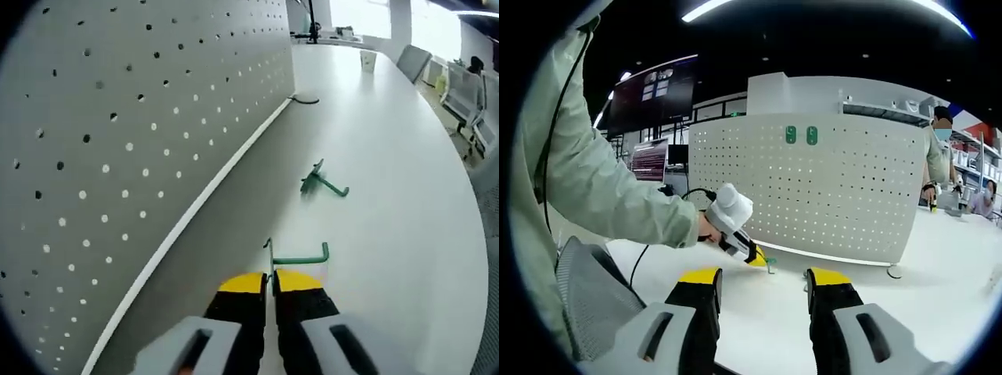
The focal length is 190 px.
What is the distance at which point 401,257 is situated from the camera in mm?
115

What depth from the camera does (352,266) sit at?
126 millimetres

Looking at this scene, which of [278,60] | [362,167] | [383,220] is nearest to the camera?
[383,220]

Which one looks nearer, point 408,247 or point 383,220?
point 408,247

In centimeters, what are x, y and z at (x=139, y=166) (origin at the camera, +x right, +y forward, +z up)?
(-8.5, 12.8, 1.5)

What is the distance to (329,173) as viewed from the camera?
199 mm

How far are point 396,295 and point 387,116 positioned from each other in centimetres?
31.8

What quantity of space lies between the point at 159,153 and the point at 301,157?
0.161 meters

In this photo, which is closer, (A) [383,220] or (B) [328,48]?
(A) [383,220]

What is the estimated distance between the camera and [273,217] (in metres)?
0.175

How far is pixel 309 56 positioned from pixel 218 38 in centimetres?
87.3

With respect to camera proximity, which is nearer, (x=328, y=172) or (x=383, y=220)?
(x=383, y=220)

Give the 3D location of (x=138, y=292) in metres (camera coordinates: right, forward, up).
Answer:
(-0.110, 0.138, -0.101)

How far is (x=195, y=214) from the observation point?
0.195 metres

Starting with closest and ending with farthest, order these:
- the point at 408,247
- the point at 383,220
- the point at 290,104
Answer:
the point at 408,247
the point at 383,220
the point at 290,104

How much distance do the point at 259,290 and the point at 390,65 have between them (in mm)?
1140

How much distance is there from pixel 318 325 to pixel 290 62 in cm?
39.5

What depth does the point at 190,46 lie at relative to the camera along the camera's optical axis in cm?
12.6

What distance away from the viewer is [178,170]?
6.50 inches

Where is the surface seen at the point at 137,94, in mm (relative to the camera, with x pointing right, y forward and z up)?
(-82, 106, 65)

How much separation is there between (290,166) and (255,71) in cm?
13.9

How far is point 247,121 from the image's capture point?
0.243 m

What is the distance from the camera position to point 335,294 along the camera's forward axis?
11.4 centimetres
